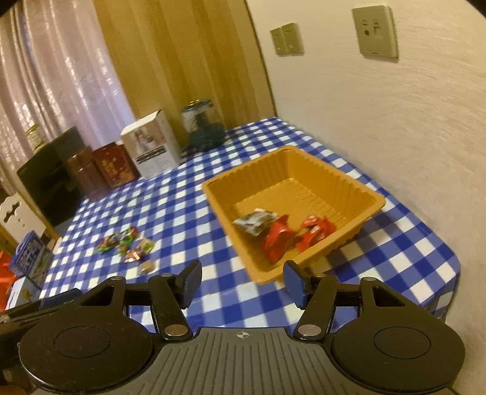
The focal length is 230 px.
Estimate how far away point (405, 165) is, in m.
0.297
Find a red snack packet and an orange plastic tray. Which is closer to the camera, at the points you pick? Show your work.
Red snack packet: pixel (281, 236), depth: about 31.9 cm
Orange plastic tray: pixel (287, 180), depth: about 47.7 cm
Compare the depths: 31.9 < 47.7
Closer: red snack packet
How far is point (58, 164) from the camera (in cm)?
74.2
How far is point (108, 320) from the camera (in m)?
0.055
